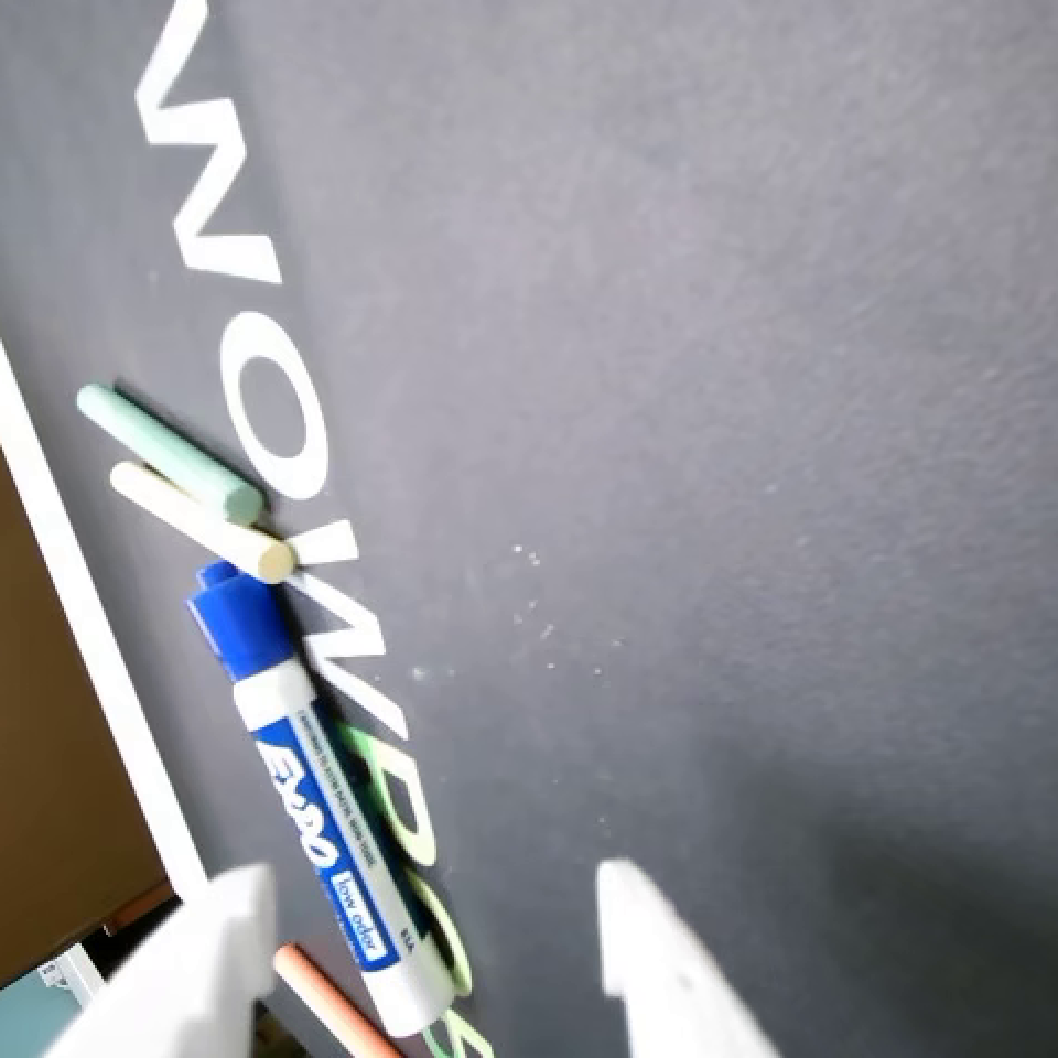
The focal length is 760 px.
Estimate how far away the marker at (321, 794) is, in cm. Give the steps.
Real span ≈ 1.6 cm
Opposite edges: (286, 811), (348, 782)
Span in the image = √((348 − 286)² + (811 − 782)²) = 68 px
Depth = focal length × real span ÷ span in the image = 760 × 1.6 ÷ 68 = 17.9 cm
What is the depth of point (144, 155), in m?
0.158
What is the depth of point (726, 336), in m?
0.081
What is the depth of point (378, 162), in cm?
11.0
